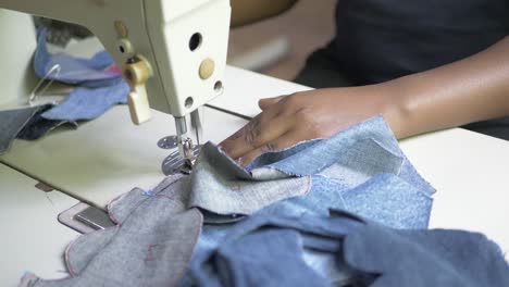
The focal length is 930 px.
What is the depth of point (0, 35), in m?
1.097
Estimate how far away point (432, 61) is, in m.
1.190
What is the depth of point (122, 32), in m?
0.867
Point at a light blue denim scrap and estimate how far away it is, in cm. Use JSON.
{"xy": [348, 156], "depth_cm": 89.9}
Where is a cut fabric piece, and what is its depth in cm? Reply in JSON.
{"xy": [238, 185], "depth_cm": 85.6}
